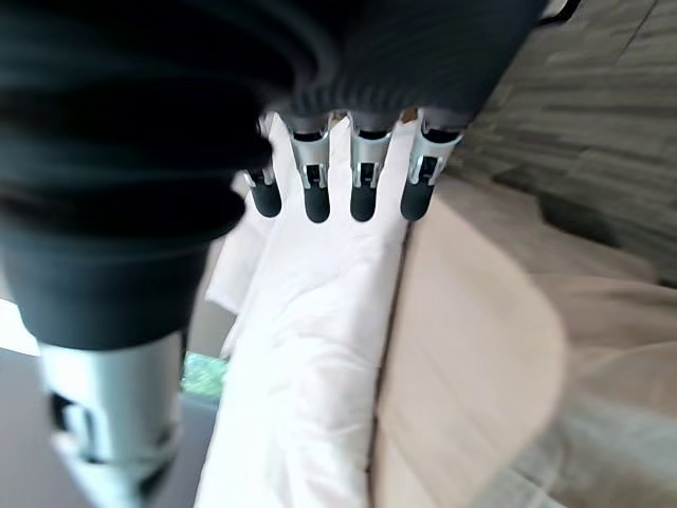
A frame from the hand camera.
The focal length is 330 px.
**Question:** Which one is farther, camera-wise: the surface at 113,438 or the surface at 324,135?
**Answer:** My answer is the surface at 324,135.

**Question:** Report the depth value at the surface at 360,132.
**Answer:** I'd say 137 millimeters.

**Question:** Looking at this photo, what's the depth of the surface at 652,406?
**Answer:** I'd estimate 211 millimeters.

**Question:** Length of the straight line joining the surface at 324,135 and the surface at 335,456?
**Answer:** approx 351 millimeters

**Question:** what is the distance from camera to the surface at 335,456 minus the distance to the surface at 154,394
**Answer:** 283 millimeters farther.

